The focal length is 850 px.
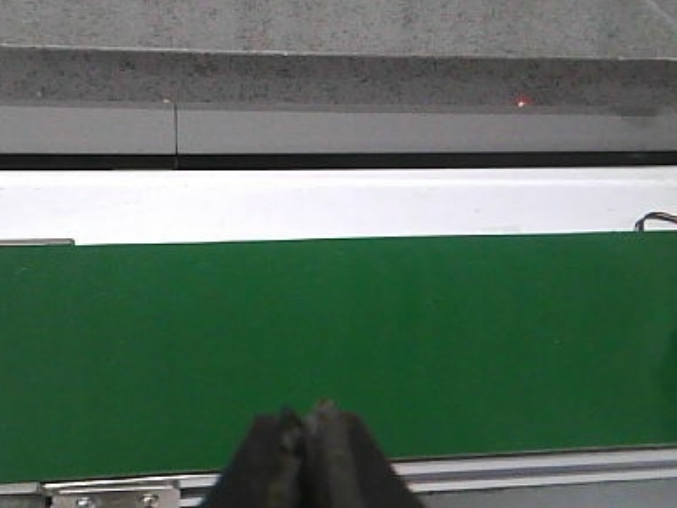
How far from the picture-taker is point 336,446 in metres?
0.10

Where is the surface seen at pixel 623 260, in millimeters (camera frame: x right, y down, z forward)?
(154, 3, 471)

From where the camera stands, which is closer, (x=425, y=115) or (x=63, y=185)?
(x=63, y=185)

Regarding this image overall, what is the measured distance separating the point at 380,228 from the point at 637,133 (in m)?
0.23

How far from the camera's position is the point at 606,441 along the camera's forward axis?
0.37 m

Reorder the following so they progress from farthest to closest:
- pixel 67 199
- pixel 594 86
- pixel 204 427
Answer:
pixel 594 86
pixel 67 199
pixel 204 427

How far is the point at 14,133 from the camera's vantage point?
1.949 feet

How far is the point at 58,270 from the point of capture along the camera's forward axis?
16.63 inches

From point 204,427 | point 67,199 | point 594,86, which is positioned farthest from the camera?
point 594,86

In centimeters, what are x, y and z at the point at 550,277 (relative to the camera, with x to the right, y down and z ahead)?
(11.1, 1.2, 45.4)

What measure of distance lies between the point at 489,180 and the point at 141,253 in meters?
0.31

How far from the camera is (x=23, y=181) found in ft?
1.95

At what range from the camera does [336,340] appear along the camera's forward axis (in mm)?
403

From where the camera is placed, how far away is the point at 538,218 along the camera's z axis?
0.62 meters

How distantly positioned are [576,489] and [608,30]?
1.198 ft

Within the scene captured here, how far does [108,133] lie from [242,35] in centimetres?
11.8

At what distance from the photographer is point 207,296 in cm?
41.8

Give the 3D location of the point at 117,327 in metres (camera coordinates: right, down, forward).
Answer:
(-0.103, 0.035, 0.394)

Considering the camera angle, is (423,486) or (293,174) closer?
(423,486)

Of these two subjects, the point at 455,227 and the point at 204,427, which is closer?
the point at 204,427

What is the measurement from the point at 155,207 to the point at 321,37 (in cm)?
16.4

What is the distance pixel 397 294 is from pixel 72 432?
0.566ft

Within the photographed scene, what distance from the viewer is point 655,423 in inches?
14.93
